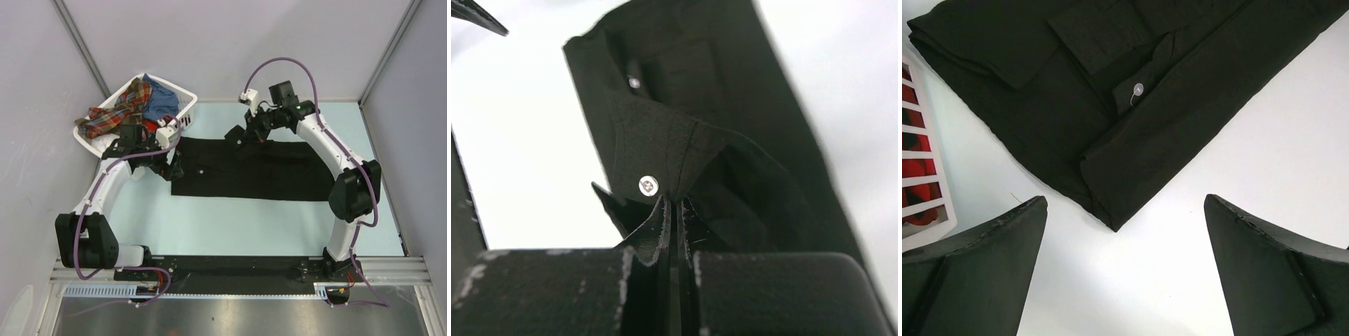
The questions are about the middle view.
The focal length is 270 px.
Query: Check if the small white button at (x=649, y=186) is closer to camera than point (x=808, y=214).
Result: Yep.
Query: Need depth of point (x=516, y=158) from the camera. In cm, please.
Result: The camera is separated from point (x=516, y=158) by 42 cm.
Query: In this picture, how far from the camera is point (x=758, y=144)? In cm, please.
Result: Seen from the camera, point (x=758, y=144) lies at a depth of 35 cm.
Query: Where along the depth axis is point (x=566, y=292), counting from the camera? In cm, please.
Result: The distance between the lens and point (x=566, y=292) is 3 cm.
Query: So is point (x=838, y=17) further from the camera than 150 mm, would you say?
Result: Yep.
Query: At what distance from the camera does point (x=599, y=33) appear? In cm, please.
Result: Along the camera's viewing axis, point (x=599, y=33) is 40 cm out.
